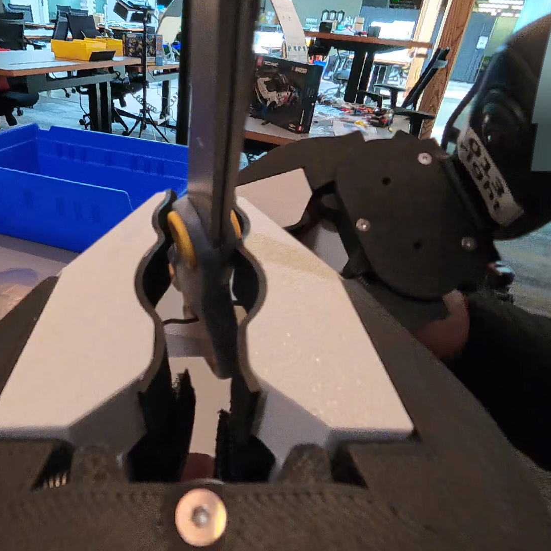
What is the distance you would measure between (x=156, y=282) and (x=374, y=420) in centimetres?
5.7

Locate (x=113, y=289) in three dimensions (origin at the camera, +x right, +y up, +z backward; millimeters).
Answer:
(-36, -3, -85)

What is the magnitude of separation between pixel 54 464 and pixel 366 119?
83.92 inches

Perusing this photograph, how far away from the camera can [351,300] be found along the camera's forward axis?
0.302 feet

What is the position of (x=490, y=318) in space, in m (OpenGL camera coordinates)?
(0.133, -0.024, -0.294)

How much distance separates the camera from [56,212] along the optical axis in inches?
17.54

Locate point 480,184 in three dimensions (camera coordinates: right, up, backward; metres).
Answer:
(0.078, 0.038, -0.173)

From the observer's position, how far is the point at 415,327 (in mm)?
173

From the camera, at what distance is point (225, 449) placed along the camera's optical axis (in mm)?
288

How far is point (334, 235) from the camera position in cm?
19.4

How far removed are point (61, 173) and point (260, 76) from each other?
137.6 centimetres

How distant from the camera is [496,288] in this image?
0.499m

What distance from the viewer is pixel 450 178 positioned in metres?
0.186

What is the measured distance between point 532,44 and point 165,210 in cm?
10.1

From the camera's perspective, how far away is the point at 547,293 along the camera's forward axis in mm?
2264

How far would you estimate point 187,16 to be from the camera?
1257 millimetres
